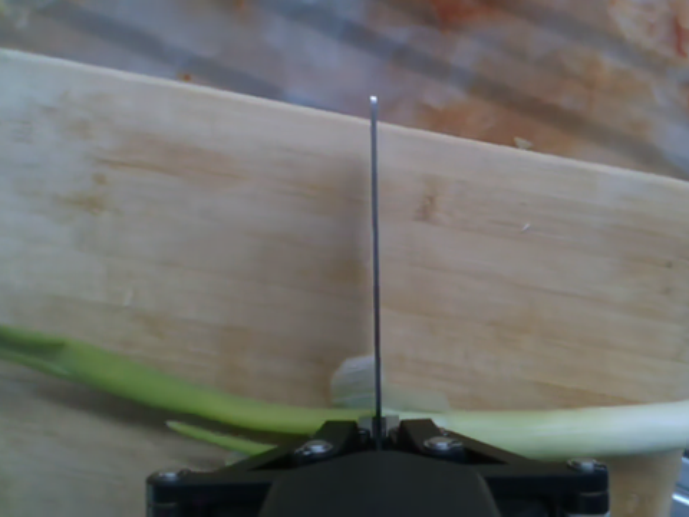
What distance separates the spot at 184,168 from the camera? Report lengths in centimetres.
28 cm.
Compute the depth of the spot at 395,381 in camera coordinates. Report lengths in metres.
0.28 m.
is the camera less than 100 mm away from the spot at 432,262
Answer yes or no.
No.
